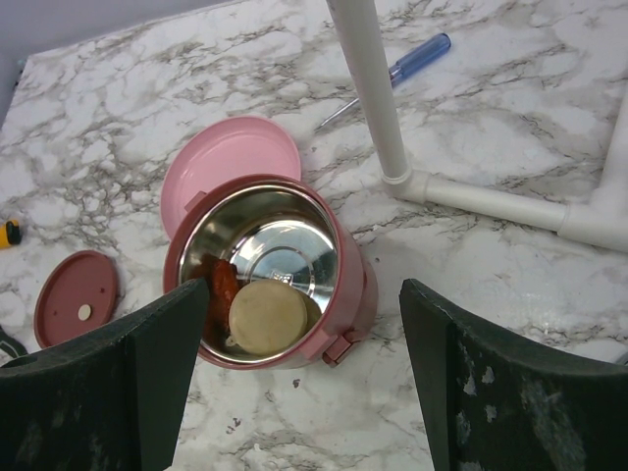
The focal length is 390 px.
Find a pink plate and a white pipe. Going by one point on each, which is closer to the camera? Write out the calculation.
Pink plate: pixel (240, 146), depth ≈ 51.6 cm
White pipe: pixel (354, 17), depth ≈ 21.0 cm
Comparison: 21.0 < 51.6
Closer: white pipe
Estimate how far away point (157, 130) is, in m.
0.59
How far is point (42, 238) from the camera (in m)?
0.60
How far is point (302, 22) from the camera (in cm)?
56.2
